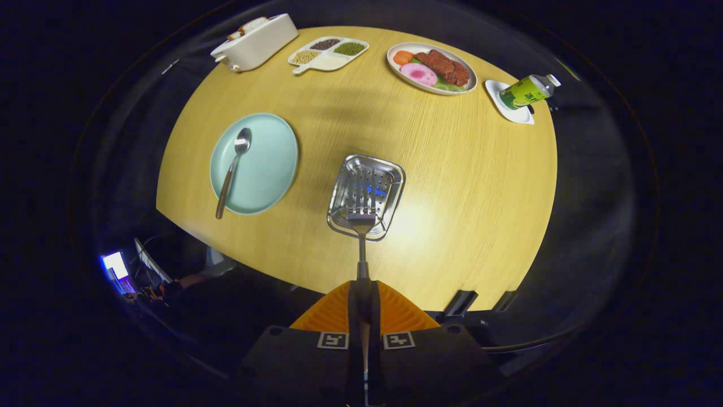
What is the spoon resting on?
The spoon is resting on a pale blue-green plate.
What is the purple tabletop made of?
The tabletop is light yellow-brown, and looks like wood.
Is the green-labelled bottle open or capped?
The bottle has its cap on.
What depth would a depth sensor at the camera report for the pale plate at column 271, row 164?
approx. 11.4 in
